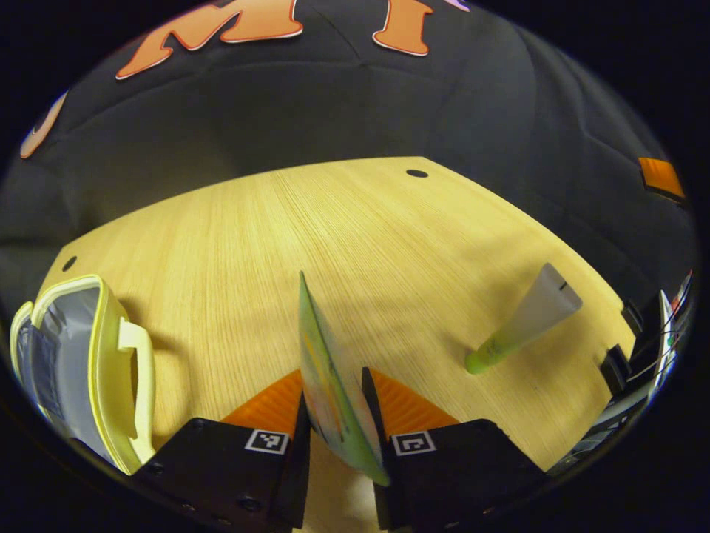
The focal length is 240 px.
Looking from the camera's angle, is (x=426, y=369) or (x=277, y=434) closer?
(x=277, y=434)

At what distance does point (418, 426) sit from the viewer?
7.5 centimetres

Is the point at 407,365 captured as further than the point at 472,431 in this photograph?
Yes

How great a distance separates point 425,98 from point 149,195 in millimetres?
749

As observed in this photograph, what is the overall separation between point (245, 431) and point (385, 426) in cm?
5.7

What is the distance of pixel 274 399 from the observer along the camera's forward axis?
0.318ft

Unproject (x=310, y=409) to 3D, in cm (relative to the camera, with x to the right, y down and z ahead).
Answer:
(-2.1, 8.0, 9.5)

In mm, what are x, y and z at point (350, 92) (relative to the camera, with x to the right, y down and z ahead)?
(0, -446, 396)

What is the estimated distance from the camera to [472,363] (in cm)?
17.7

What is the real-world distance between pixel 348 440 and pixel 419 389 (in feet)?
0.38

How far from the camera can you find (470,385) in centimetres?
17.0

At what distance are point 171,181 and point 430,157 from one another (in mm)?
704

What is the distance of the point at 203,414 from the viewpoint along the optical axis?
13.2cm

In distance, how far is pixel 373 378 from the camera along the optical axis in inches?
4.88

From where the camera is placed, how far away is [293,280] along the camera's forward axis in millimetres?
246

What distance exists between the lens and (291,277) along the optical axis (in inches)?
9.77

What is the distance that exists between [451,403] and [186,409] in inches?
9.18

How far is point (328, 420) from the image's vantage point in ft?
0.28

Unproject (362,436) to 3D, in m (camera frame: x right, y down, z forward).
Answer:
(0.005, 0.076, 0.071)

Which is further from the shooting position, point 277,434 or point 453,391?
point 453,391
